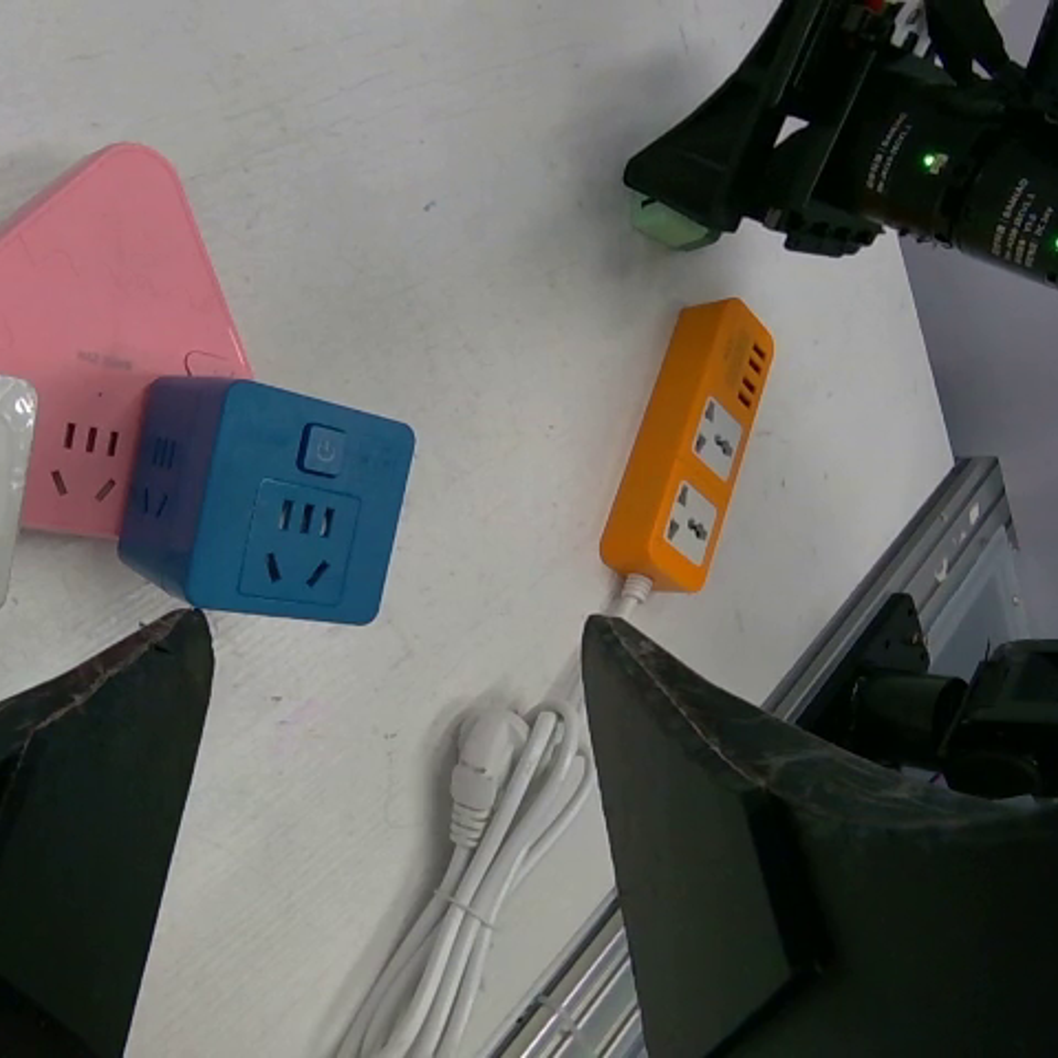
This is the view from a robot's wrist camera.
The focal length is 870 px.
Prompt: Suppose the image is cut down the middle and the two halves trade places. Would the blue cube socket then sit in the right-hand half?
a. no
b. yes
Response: b. yes

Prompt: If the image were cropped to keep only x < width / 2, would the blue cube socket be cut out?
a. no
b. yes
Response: a. no

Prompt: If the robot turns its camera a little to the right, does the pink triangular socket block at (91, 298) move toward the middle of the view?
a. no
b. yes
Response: a. no

